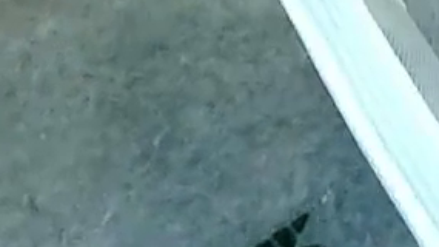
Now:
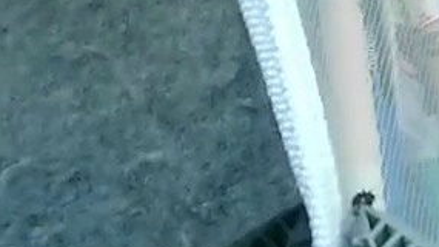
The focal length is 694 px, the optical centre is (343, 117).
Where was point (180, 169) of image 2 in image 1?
out of view
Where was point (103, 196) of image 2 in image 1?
out of view
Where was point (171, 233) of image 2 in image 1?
out of view
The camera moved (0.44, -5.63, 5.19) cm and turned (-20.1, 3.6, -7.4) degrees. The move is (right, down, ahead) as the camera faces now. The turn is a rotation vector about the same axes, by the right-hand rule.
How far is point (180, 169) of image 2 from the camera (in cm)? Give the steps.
Match in image 1: out of view, so can't triangulate
Estimated depth ~ 21.5 cm
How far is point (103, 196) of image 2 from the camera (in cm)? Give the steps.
Match in image 1: out of view, so can't triangulate
Estimated depth ~ 21.2 cm
